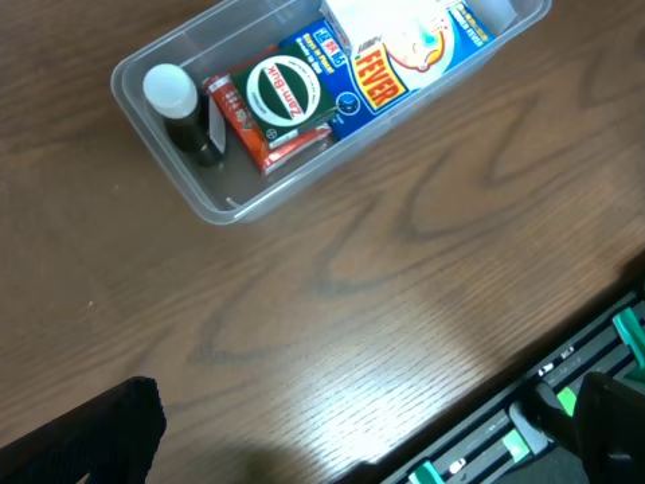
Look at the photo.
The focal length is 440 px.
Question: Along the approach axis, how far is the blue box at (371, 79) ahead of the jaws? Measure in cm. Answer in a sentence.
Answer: The approach-axis offset between the TCP and the blue box at (371, 79) is 33.6 cm.

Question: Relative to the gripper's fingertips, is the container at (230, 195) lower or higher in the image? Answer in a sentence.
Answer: The container at (230, 195) is higher in the image.

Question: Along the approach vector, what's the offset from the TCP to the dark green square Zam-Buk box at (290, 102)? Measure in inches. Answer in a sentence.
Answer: The remaining forward travel before the fingers are even with the dark green square Zam-Buk box at (290, 102) is 11.0 in.

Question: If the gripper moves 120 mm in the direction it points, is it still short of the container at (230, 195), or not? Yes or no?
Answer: yes

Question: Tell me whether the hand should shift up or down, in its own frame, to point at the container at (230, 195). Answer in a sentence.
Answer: In the tool frame, the vertical direction toward the container at (230, 195) is down.

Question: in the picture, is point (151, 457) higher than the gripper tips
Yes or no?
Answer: No.

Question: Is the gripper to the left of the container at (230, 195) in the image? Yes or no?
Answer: no

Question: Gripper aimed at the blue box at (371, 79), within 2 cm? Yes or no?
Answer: no

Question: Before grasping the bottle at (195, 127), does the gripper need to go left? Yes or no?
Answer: yes

